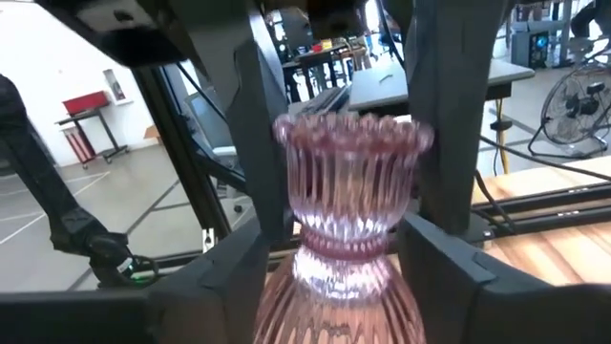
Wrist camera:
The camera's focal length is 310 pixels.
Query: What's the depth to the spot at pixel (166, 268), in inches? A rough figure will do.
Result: 23in
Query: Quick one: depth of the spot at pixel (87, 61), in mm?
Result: 4323mm
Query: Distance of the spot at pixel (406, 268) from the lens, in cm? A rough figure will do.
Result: 9cm
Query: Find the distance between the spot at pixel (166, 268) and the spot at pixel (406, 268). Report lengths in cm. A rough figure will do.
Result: 58cm
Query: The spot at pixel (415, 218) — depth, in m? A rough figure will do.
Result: 0.10m
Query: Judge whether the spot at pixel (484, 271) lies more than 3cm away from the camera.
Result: yes
